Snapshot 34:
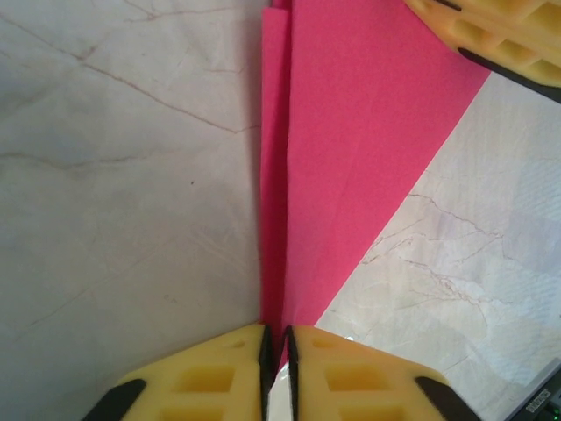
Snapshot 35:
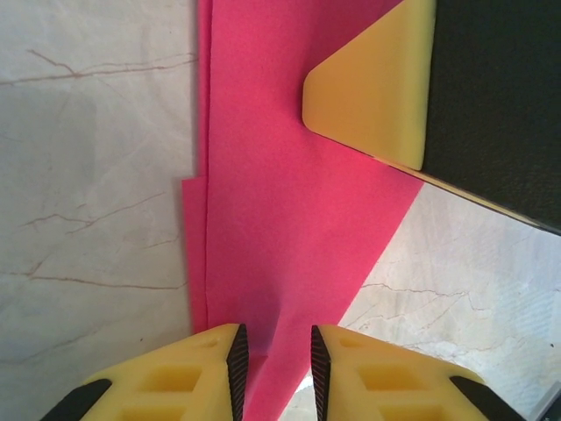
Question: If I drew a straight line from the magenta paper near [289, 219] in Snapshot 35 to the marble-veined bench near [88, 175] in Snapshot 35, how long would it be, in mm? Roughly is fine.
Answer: 53 mm

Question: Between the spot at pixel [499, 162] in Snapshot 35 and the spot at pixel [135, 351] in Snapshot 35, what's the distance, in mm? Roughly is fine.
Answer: 87 mm

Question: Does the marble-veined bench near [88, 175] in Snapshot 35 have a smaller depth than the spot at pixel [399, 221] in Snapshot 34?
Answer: yes

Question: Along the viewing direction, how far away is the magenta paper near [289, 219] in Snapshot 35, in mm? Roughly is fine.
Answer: 101 mm

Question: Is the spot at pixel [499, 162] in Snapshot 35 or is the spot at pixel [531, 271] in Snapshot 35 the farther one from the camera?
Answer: the spot at pixel [531, 271] in Snapshot 35

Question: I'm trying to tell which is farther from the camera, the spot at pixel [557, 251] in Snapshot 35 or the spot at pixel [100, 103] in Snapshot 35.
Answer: the spot at pixel [557, 251] in Snapshot 35

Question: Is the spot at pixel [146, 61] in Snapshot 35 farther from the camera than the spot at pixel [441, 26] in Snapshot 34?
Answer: no

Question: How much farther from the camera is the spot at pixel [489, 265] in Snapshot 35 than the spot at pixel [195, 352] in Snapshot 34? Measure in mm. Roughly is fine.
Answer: 121 mm

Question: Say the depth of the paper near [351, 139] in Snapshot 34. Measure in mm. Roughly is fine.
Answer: 92 mm

